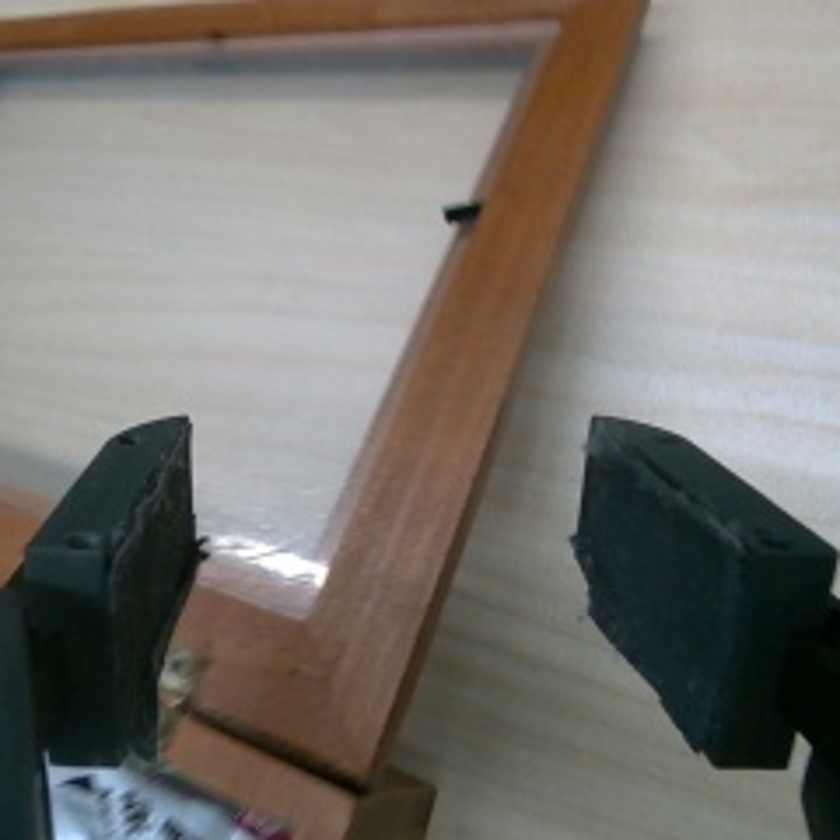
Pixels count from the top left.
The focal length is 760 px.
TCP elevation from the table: 59 mm
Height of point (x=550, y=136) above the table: 27 mm
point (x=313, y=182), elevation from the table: 0 mm
